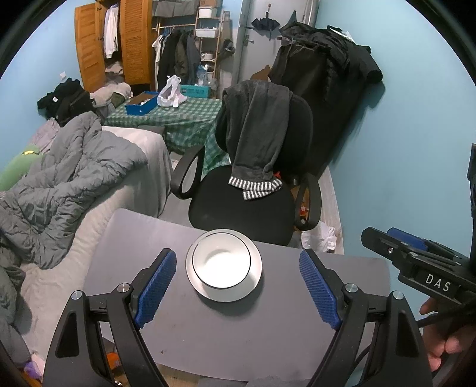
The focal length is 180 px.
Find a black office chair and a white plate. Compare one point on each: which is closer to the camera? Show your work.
Black office chair: at (240, 215), depth ≈ 77.7 cm
White plate: at (238, 293), depth ≈ 35.3 cm
Depths: 35.3 < 77.7
Closer to the camera: white plate
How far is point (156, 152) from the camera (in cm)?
106.1
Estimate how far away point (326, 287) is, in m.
0.08
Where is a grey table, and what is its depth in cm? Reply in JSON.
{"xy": [267, 327], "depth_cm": 35.4}
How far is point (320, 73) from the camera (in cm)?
65.9
